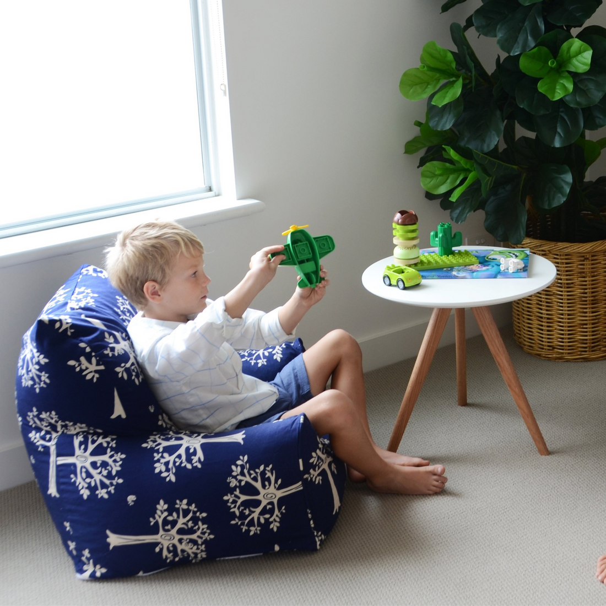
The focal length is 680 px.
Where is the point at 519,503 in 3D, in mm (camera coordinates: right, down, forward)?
(549, 509, 1735)

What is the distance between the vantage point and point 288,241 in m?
1.58

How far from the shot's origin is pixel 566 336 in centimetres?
244

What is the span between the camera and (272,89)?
6.97 ft

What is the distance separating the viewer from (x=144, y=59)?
2.09 metres

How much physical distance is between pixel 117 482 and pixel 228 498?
25 cm

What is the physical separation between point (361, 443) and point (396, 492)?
0.73 feet

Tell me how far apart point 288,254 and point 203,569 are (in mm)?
759

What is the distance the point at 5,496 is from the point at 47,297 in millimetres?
571

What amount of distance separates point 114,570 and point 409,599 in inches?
26.1

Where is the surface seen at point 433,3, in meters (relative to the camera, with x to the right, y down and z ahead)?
(0.46, -1.05, 2.39)

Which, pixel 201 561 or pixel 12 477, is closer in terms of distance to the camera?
pixel 201 561

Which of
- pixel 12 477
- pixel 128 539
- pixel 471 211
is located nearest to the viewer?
pixel 128 539

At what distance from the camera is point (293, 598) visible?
1.49 m

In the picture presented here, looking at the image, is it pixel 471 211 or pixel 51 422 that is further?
pixel 471 211

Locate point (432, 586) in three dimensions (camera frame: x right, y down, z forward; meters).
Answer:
(0.28, 0.62, 1.49)

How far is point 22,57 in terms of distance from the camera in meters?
1.89

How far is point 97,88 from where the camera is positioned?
203 cm

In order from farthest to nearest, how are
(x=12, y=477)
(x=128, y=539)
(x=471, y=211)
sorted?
(x=471, y=211) → (x=12, y=477) → (x=128, y=539)

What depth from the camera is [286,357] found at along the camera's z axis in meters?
1.97

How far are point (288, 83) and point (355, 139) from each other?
0.32 meters

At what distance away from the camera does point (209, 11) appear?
2.03 m

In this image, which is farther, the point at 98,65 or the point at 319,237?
the point at 98,65
